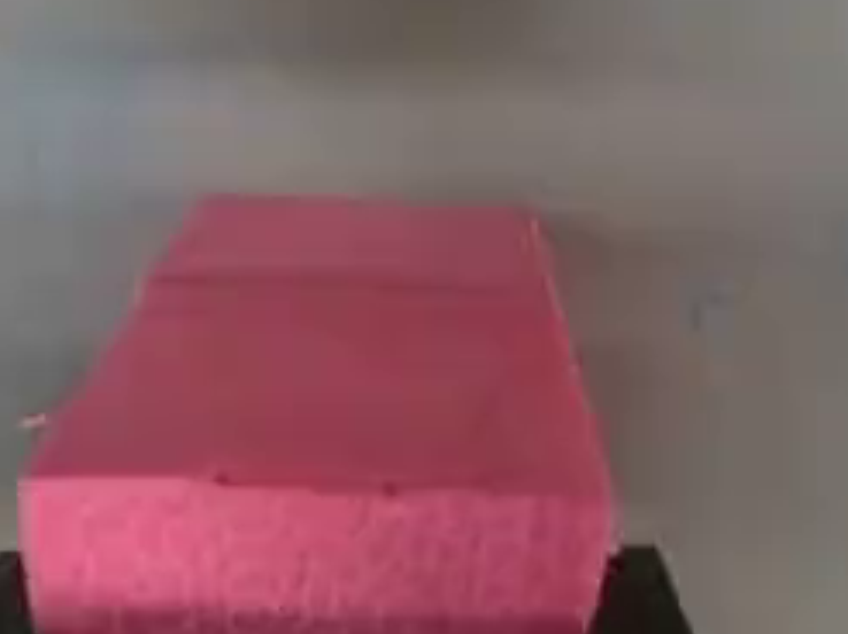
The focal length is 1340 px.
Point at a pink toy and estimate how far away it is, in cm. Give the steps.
Location: (346, 525)
Opposite edges: (31, 581), (589, 605)
Size in the image = √((589 − 31)² + (605 − 581)²) = 559 px
True size ≈ 5.1 cm
Depth = focal length × true size / size in the image = 1340 × 5.1 / 559 = 12.2 cm
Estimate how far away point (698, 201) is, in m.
0.246
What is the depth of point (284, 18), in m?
0.239
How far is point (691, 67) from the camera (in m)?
0.240
